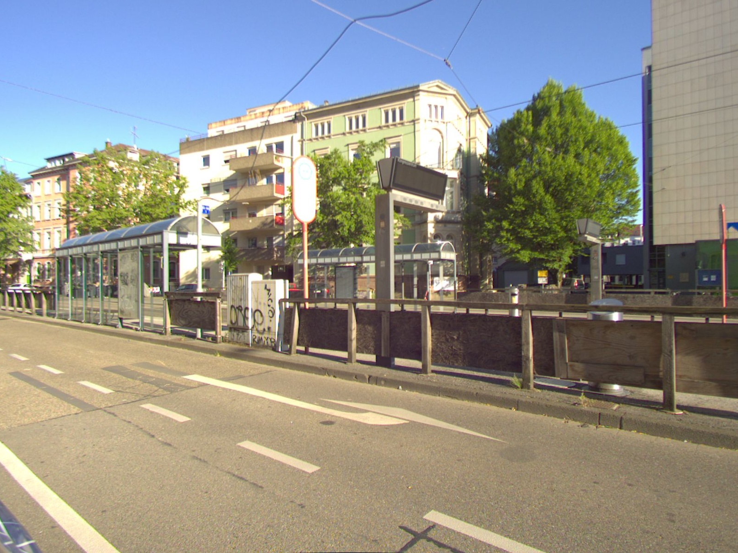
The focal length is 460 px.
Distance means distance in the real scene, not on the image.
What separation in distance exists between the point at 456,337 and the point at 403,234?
30302 millimetres

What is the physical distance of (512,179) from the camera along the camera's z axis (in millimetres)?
30232

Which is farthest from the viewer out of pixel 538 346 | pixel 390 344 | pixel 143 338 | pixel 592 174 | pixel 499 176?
pixel 499 176

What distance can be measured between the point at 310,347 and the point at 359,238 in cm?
2735

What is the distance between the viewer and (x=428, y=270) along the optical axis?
20.4 metres

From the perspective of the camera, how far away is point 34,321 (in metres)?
16.6

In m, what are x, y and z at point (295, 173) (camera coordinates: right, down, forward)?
(-1.31, -1.81, 8.20)

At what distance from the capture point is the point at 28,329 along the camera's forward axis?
14.6 metres

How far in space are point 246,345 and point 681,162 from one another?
1411 inches

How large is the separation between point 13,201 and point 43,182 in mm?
6441

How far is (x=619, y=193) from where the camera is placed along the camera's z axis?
31.0 m

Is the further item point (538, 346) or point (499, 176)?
point (499, 176)

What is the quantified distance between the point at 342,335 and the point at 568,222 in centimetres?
2648

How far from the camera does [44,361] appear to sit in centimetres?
855

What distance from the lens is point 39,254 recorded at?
58.4m

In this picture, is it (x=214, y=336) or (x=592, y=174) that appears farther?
(x=592, y=174)

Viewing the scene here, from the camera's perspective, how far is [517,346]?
570cm

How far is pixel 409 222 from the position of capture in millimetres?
36028

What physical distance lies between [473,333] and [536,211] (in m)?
31.6

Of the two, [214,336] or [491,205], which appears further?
[491,205]

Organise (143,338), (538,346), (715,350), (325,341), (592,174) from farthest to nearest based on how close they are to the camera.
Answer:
(592,174) → (143,338) → (325,341) → (538,346) → (715,350)

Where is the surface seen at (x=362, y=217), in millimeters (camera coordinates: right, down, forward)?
(-444, -3759, 29891)

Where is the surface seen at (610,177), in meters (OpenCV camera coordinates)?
(18.17, -7.30, 35.36)
